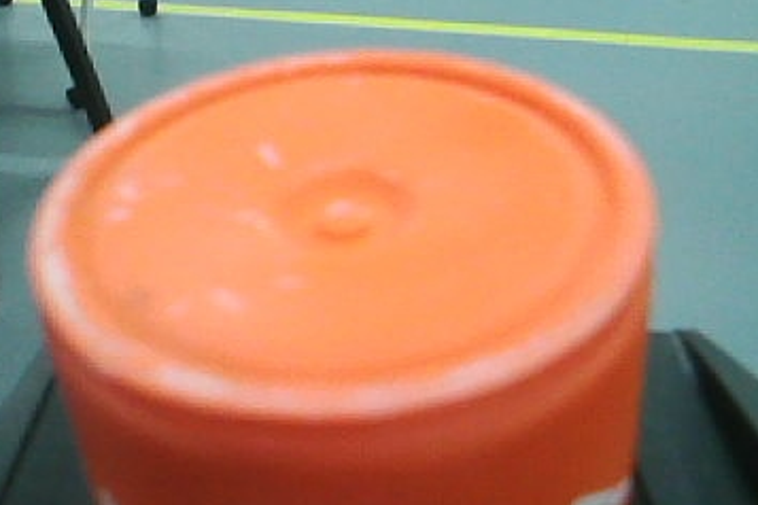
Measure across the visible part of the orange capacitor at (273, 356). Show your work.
Physical size ≈ 4.1 cm
Edge pixels: (54, 356), (644, 356)
Size in pixels = 644 − 54 = 590 px
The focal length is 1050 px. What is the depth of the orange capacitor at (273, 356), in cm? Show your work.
Depth = focal length × physical size ÷ size in pixels = 1050 × 4.1 ÷ 590 = 7.3 cm
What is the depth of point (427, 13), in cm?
267.4
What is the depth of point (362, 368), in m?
0.066
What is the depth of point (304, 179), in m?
0.081
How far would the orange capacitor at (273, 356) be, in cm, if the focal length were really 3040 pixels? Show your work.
Depth = focal length × physical size ÷ size in pixels = 3040 × 4.1 ÷ 590 = 21.1 cm
